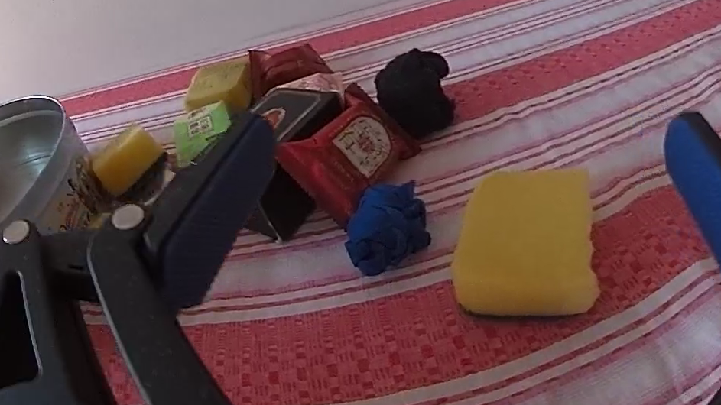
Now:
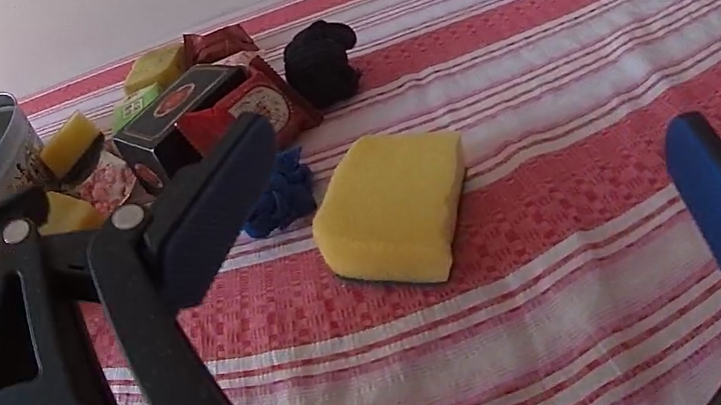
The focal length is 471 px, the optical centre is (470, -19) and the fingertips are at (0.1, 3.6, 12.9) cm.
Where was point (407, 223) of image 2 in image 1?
[549, 258]
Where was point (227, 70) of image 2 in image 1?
[321, 97]
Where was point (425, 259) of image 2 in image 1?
[569, 292]
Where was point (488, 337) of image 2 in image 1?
[626, 362]
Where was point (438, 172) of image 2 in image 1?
[578, 207]
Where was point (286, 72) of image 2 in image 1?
[380, 100]
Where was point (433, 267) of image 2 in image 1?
[577, 300]
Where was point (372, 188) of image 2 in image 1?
[510, 224]
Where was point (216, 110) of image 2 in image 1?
[319, 140]
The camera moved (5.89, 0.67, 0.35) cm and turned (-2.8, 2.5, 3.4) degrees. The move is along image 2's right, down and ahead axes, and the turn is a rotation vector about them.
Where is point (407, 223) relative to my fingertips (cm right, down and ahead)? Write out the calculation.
Match in image 1: (549, 258)
Lens distortion: too large to triangulate
Depth by eye ≈ 17.0 cm
Right of the camera ≈ -2.5 cm
Down from the camera ≈ 9.8 cm
Offset = (right, down, depth) − fingertips = (-2.5, 9.8, 17.0) − (0.1, 3.6, 12.9) = (-2.6, 6.2, 4.1) cm
Would the fingertips close on that exact spot? no
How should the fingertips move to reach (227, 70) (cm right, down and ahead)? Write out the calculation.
Match in image 1: (321, 97)
Lens distortion: too large to triangulate
Depth by eye ≈ 27.7 cm
Right of the camera ≈ -16.1 cm
Down from the camera ≈ 5.9 cm
Offset = (right, down, depth) − fingertips = (-16.1, 5.9, 27.7) − (0.1, 3.6, 12.9) = (-16.2, 2.3, 14.8) cm
Would the fingertips close on that exact spot? no
